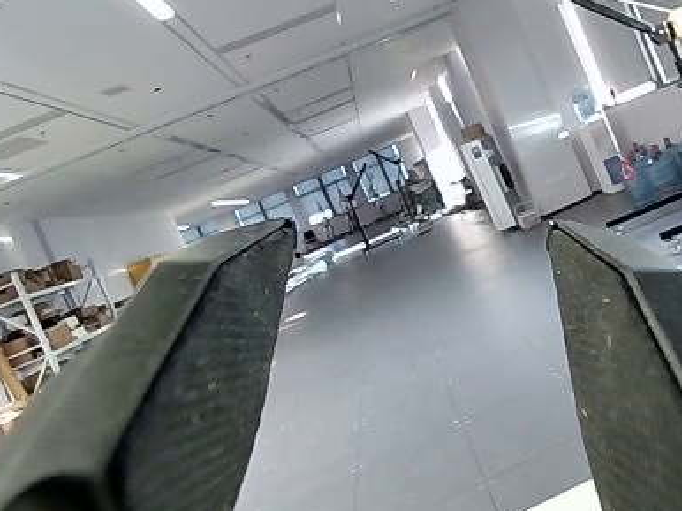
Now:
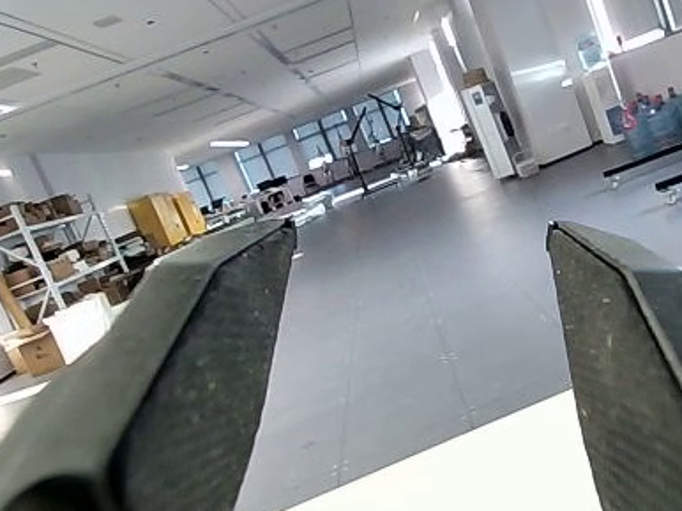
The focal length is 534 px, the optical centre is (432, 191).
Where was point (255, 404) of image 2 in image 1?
on the gripper
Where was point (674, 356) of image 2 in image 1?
on the gripper
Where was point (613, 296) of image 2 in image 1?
on the gripper
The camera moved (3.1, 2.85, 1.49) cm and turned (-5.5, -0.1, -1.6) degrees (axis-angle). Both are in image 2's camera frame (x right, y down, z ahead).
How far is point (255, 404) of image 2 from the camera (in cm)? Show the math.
Same point in image 1: it moves with the camera, so can't triangulate
Estimated depth ≈ 8.3 cm
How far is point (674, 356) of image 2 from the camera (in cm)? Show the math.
Same point in image 1: it moves with the camera, so can't triangulate
Estimated depth ≈ 5.9 cm
